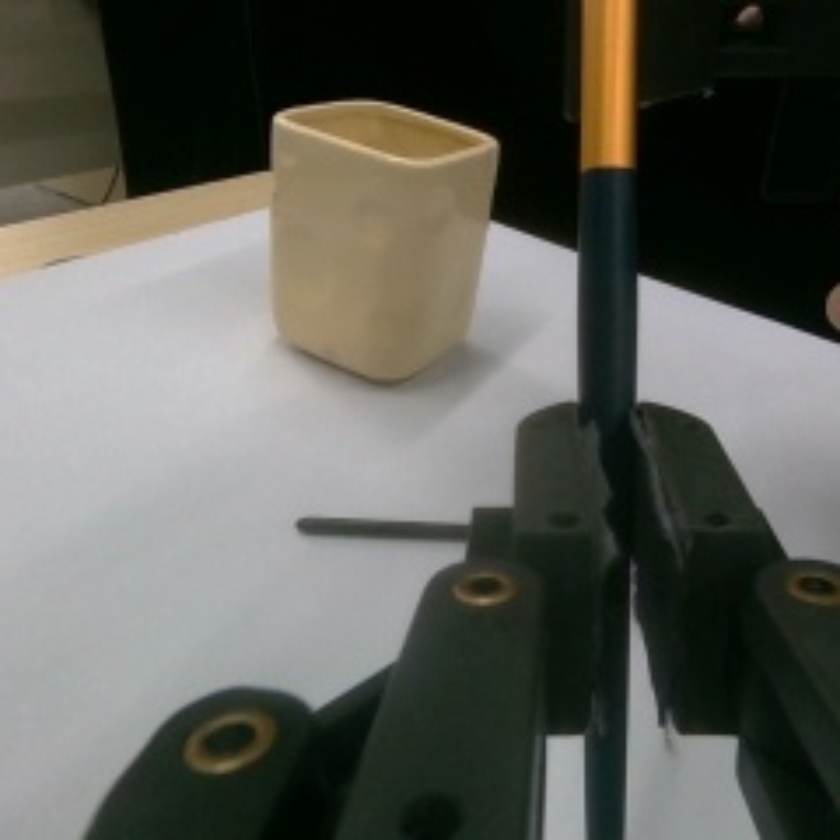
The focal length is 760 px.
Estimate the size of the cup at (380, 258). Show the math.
Physical size ~ 13.9 cm
Edges: (376, 379), (386, 103)
Apparent size = sqrt((386 - 376)**2 + (379 - 103)**2) = 276 px
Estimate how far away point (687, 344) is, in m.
0.47
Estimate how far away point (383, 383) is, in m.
0.37
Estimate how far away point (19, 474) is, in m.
0.27
